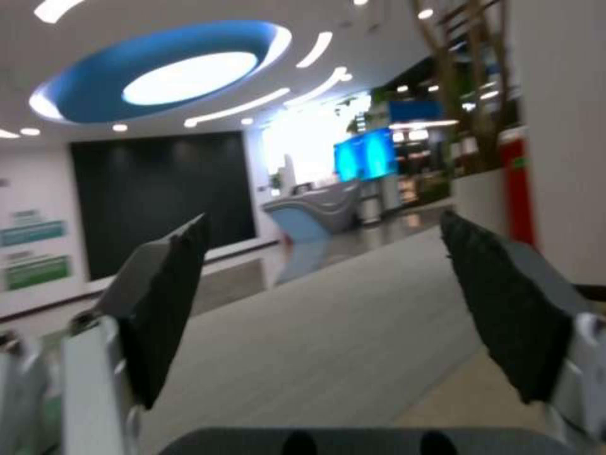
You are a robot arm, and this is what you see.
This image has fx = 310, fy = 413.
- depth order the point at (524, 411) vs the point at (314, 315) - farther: point at (314, 315)
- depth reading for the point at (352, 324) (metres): 1.7
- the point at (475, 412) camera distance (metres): 0.8
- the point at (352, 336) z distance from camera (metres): 1.5
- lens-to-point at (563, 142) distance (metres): 1.3
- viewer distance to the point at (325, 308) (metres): 2.1
